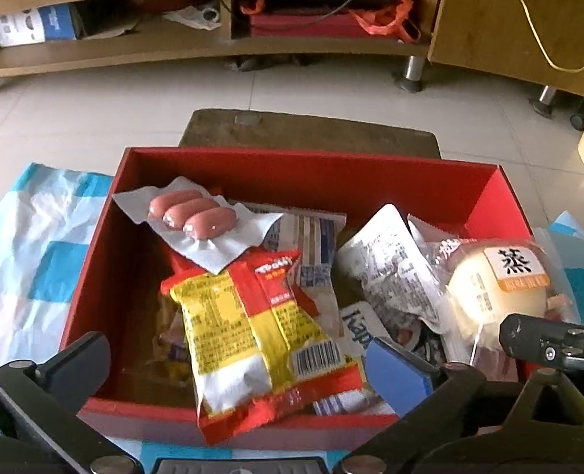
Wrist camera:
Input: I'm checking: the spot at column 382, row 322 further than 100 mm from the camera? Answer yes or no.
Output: Yes.
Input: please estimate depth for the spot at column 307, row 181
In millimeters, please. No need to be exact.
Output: 307
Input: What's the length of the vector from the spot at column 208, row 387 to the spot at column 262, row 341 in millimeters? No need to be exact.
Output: 31
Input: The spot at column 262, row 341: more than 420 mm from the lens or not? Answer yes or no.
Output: No.
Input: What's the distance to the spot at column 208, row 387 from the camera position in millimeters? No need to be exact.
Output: 173
